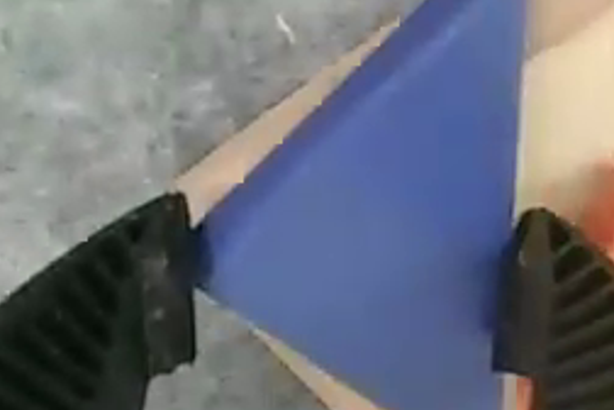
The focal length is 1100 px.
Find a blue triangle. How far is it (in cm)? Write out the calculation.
Position in the image: (356, 247)
Opposite edges: (242, 184), (512, 202)
Span in pixels = √((512 - 242)² + (202 - 184)²) = 271 px
Real span ≈ 2.9 cm
Distance from the camera = focal length × real span / span in pixels = 1100 × 2.9 / 271 = 11.8 cm
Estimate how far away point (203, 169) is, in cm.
14.3
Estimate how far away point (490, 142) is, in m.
0.118
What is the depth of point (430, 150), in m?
0.116
